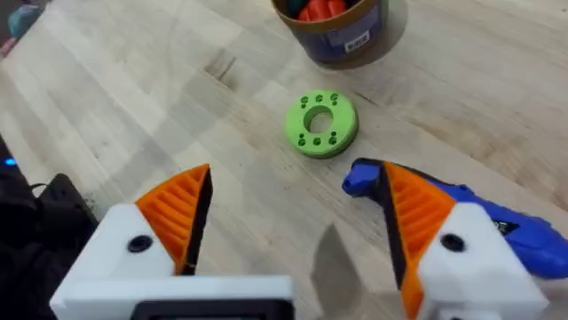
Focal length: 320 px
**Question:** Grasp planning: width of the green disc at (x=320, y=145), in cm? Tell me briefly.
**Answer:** I'd estimate 8.8 cm.

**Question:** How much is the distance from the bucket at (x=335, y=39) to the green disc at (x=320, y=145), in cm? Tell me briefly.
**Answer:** Around 12.2 cm, point to point.

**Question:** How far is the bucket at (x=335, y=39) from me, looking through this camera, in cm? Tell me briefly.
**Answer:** About 37.0 cm.

